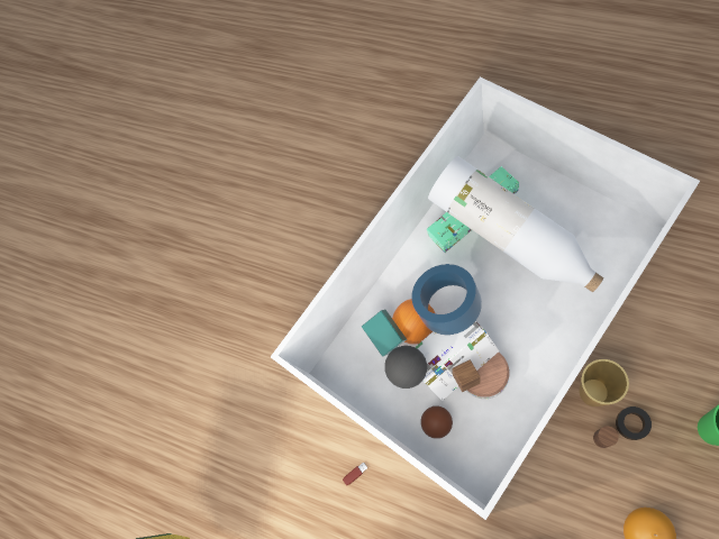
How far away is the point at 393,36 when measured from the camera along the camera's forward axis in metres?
1.325

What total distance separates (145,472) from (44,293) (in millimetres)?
456

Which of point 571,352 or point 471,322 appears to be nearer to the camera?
point 471,322

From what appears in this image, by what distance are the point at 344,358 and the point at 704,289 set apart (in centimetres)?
64.3

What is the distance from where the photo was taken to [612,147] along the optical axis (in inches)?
37.48

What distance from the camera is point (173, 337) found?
119.3 cm

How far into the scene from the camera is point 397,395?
3.462 ft

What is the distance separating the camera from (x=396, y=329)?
1009 millimetres

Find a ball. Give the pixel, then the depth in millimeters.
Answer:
(406,366), 900 millimeters

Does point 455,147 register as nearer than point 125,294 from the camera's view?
Yes

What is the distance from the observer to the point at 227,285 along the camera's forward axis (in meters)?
1.206

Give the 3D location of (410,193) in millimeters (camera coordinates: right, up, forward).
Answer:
(90, 133, 1043)

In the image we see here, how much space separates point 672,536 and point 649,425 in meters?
0.165

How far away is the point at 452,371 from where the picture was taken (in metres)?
0.958

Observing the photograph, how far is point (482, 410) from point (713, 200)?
565mm

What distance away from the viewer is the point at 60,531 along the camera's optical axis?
1111 millimetres

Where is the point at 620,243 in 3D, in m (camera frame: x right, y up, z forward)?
(0.472, 0.048, 1.058)
